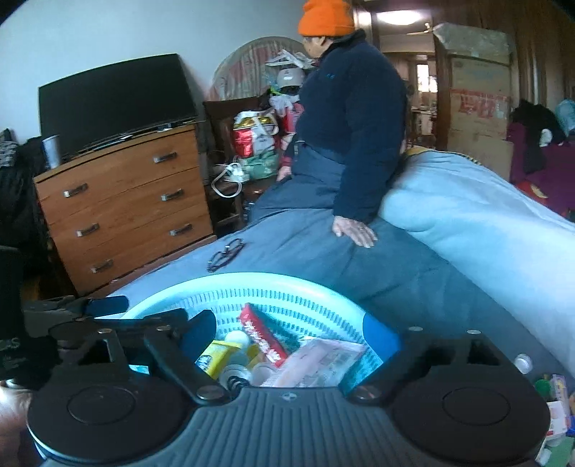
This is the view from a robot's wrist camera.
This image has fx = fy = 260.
- Ranking the surface at 289,44 and the surface at 77,224 by distance from the camera, which comes out farther?
- the surface at 289,44
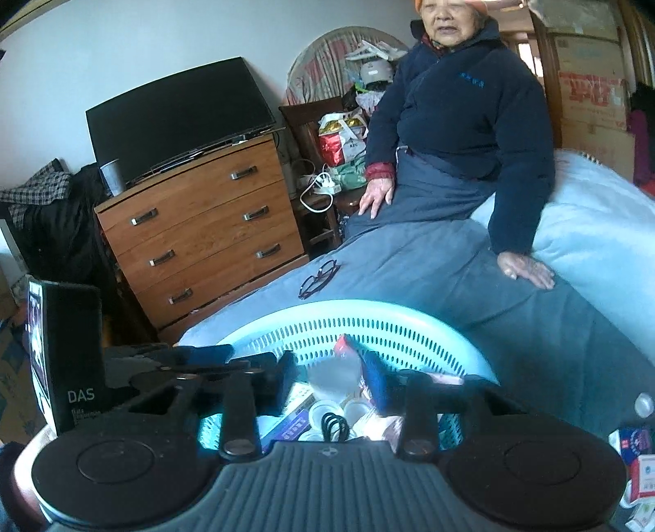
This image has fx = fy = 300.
- Ranking the surface at 165,231 and the surface at 350,240 by distance from the camera, which comes out farther?
- the surface at 165,231
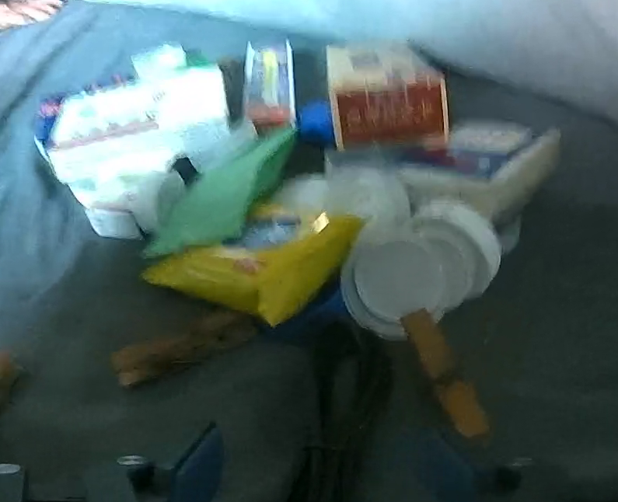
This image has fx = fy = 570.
- Ranking the surface at 509,120 and the surface at 248,225 by distance from the camera, which comes out farther?
- the surface at 509,120
